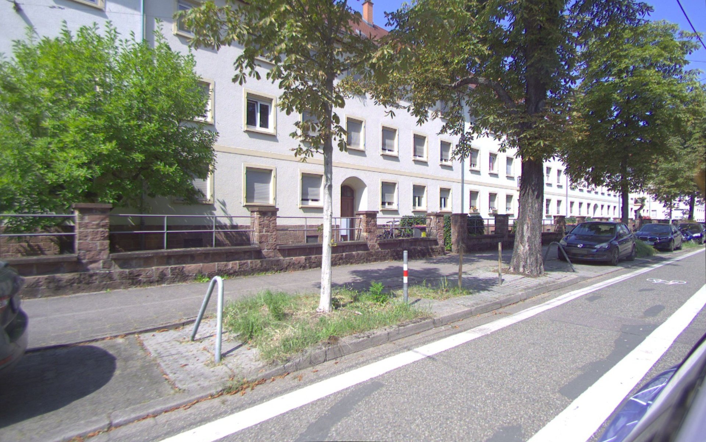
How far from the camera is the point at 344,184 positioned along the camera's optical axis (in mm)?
19520

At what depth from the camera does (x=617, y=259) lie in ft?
40.2

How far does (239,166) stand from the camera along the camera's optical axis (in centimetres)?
1499

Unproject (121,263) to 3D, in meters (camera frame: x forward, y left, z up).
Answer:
(7.15, 4.44, -0.88)

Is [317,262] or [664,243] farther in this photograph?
[664,243]

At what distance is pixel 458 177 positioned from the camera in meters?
25.1

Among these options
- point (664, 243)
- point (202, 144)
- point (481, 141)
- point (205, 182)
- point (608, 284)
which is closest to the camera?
point (608, 284)

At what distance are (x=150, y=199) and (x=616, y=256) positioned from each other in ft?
52.9

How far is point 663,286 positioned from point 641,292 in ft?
3.83

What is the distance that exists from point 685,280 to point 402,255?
7295mm

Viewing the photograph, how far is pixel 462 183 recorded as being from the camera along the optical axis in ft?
83.1

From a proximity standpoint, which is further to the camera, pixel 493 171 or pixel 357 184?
pixel 493 171

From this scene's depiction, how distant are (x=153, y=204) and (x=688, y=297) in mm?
14811

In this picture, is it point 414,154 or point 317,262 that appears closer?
point 317,262

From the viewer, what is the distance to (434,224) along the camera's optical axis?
13851 mm

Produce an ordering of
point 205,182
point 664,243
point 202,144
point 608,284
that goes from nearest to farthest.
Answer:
point 608,284 → point 202,144 → point 205,182 → point 664,243

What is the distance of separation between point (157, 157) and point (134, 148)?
1.82ft

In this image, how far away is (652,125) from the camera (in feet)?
51.6

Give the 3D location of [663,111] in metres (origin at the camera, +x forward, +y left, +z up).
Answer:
(15.37, -13.29, 4.25)

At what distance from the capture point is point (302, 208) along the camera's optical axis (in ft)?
55.7

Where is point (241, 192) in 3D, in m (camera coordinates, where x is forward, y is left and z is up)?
(15.04, 4.41, 0.95)

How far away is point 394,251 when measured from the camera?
39.7 ft

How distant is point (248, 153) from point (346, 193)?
612cm
